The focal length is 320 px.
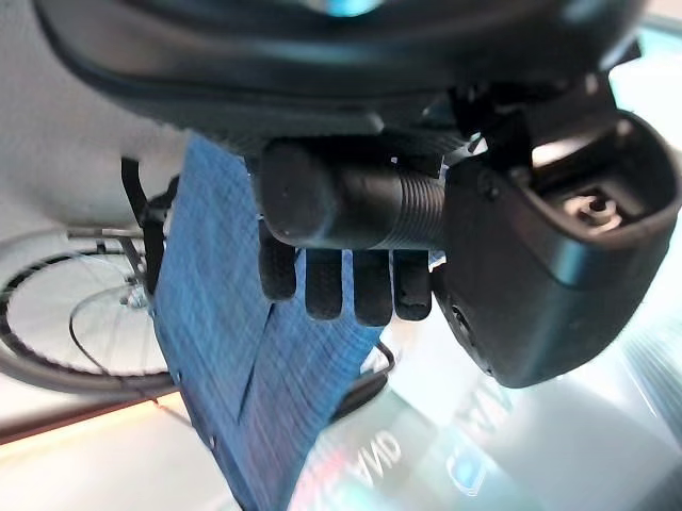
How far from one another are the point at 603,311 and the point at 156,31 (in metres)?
0.077

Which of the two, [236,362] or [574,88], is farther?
[236,362]

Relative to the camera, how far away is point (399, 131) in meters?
0.067

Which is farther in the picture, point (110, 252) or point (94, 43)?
point (110, 252)

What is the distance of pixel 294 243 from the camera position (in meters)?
0.088

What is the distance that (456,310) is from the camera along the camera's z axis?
3.61 inches

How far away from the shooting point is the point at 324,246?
0.085 m

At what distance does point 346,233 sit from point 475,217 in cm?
3.1

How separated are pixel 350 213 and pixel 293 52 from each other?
0.129 ft

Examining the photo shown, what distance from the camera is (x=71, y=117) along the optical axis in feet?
1.859

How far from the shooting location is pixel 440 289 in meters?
0.119

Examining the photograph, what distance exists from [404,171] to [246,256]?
269 mm

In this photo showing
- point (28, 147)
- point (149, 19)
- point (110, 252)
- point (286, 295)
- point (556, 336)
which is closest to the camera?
point (149, 19)

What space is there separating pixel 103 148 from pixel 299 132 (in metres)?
0.761

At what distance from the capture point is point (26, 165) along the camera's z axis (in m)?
0.562

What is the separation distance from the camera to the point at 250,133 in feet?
0.218

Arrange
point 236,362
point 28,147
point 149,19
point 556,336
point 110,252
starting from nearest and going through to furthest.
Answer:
point 149,19, point 556,336, point 236,362, point 28,147, point 110,252

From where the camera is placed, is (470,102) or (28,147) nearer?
(470,102)

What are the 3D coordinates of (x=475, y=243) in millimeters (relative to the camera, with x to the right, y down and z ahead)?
(26, -5, 70)

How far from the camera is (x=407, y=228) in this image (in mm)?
94

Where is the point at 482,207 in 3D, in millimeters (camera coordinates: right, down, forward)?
(25, -11, 64)

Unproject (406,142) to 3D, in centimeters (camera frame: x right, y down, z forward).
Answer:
(1.1, -2.8, 7.4)

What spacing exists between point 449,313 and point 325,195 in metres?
0.053
